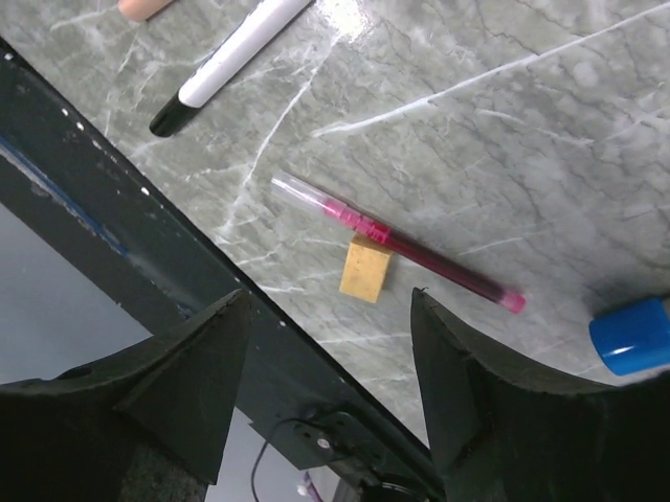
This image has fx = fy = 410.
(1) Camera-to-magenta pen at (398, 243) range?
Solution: 20.8 cm
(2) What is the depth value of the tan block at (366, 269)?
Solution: 21.5 cm
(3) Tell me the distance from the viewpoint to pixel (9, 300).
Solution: 36.3 cm
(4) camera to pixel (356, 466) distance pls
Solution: 32.9 cm
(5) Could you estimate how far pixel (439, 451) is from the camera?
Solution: 10.5 cm
